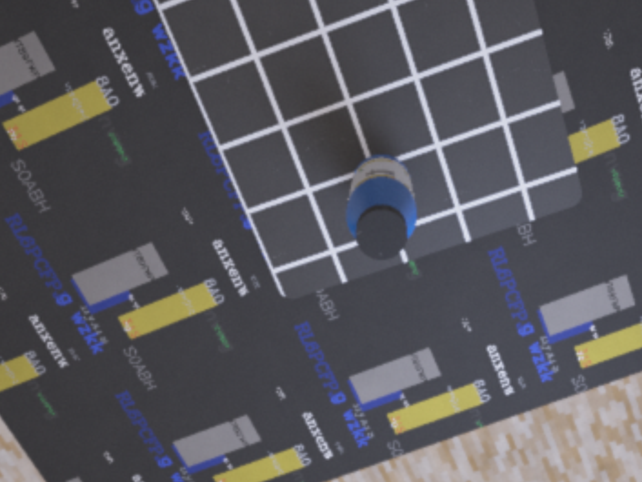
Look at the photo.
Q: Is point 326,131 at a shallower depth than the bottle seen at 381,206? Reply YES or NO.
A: NO
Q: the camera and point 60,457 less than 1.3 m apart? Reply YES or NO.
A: YES
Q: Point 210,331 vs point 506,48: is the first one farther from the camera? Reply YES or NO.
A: YES
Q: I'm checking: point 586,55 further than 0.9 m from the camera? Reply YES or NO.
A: NO
